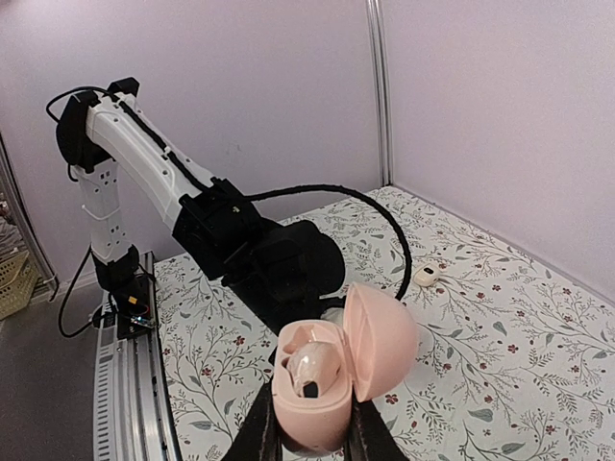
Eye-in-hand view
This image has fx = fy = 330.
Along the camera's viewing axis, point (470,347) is 41.9 cm out.
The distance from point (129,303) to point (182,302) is 10.7 cm.
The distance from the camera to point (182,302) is 60.2 cm.
